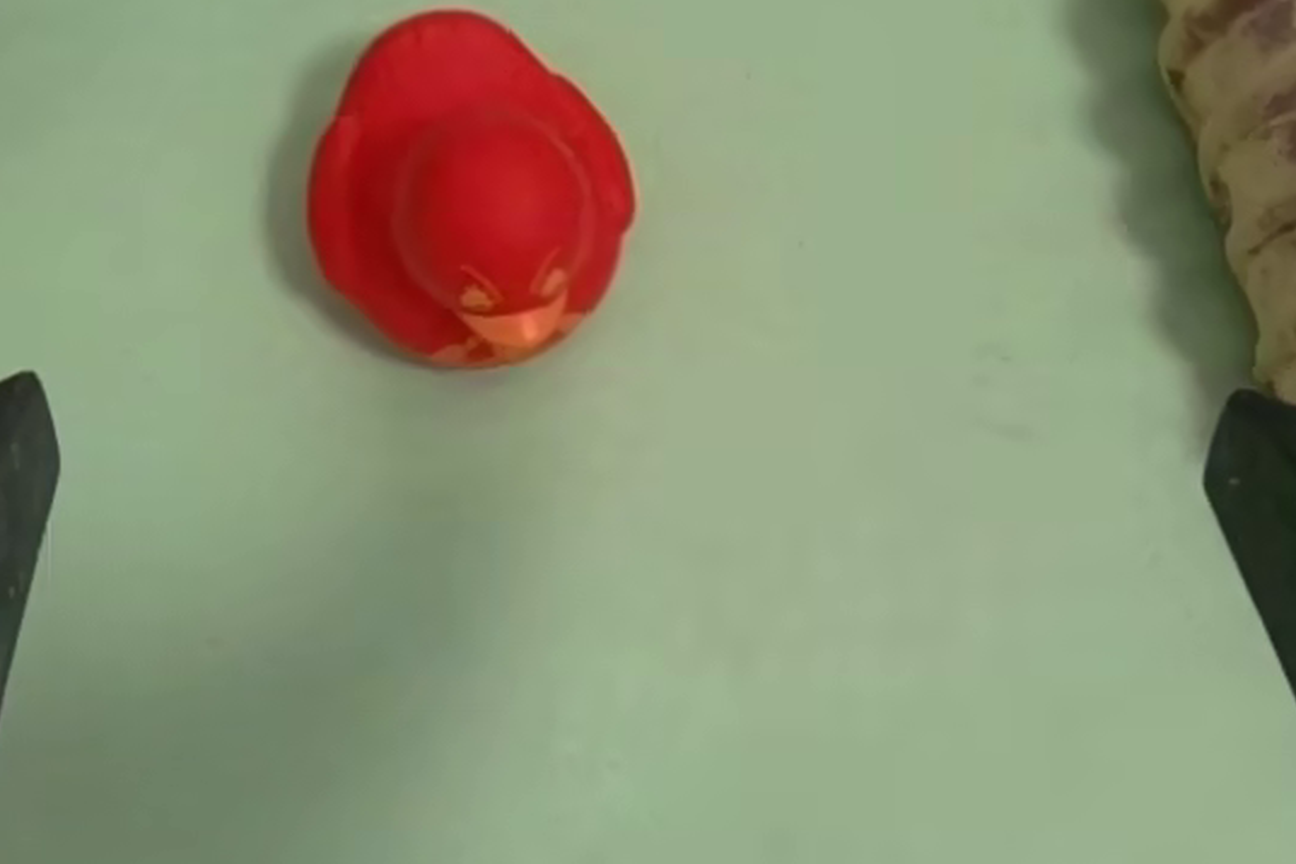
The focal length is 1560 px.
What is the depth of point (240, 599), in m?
0.226
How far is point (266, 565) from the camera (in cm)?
22.7
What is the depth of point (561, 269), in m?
0.204
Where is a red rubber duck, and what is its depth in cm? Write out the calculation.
Position in the image: (471, 194)
Edges: (348, 87), (588, 314)
Size in the image = √((588 - 348)² + (314 - 87)²) = 330 px
Physical size ≈ 4.6 cm
Distance = focal length · physical size / size in the image = 1560 · 4.6 / 330 = 21.7 cm
